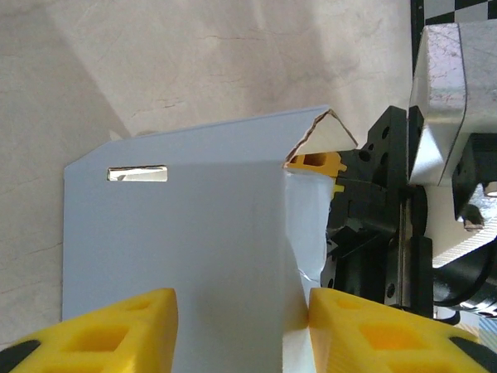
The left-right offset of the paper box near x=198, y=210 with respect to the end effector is 0.6 in to the left.
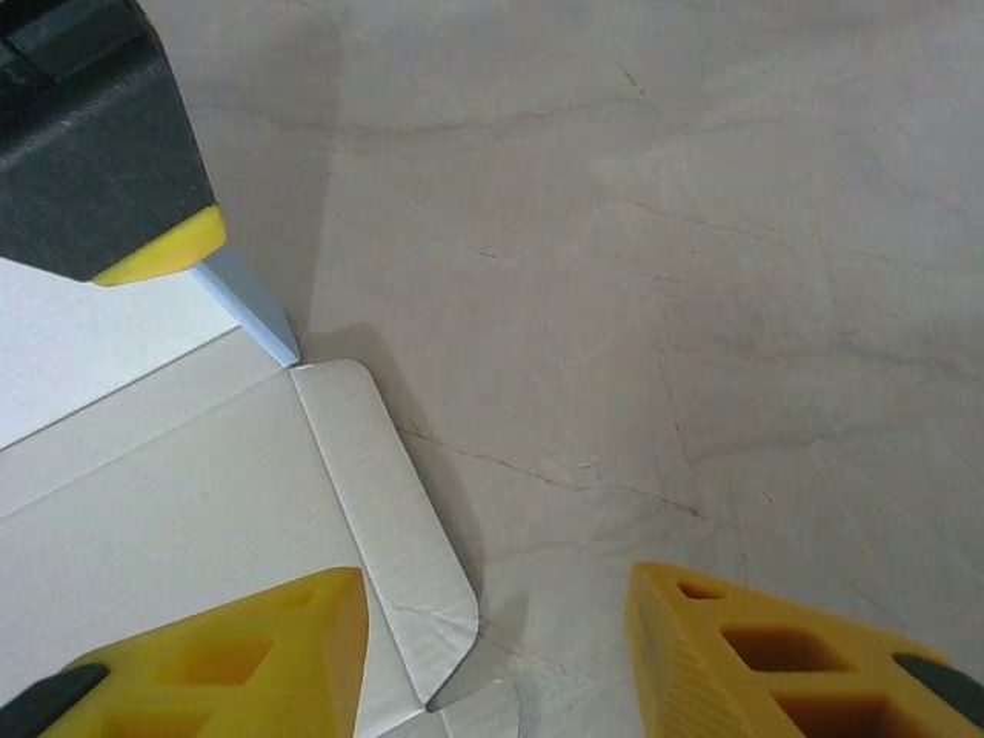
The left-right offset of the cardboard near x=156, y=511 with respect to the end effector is 4.8 in to the left.
